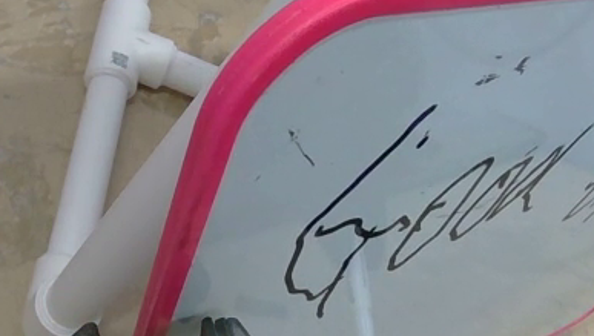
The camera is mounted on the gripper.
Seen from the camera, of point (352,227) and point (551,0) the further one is point (352,227).
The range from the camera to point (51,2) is 43.6 centimetres.
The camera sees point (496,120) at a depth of 15.7 centimetres.
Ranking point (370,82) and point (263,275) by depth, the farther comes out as point (263,275).
